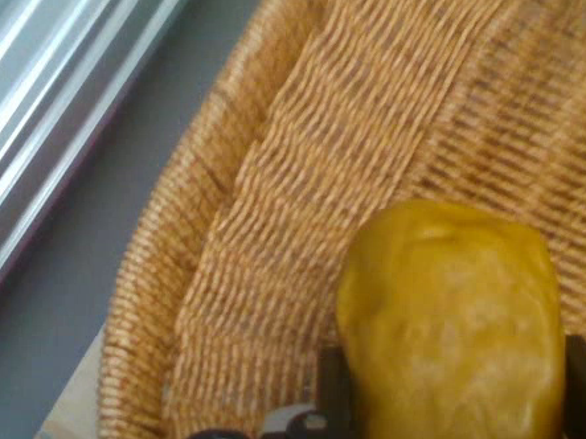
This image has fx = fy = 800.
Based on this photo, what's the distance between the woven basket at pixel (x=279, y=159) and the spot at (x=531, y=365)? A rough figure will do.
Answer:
13cm
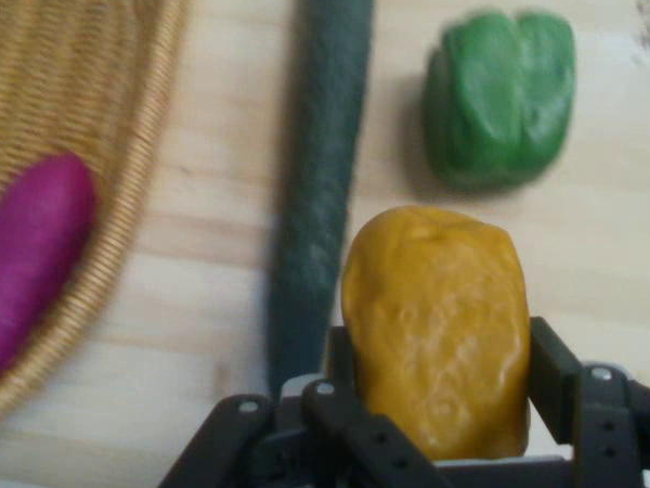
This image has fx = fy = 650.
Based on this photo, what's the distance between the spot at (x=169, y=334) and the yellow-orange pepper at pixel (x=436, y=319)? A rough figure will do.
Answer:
20cm
